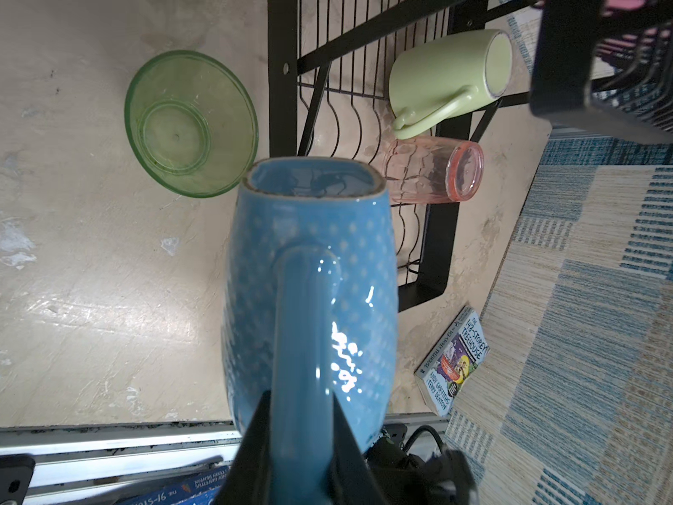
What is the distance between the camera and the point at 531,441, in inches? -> 26.2
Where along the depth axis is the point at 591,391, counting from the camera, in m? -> 0.630
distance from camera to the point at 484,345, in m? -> 0.720
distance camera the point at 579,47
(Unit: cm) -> 10.8
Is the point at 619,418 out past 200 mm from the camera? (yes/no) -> Yes
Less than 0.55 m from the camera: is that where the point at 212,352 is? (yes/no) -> Yes
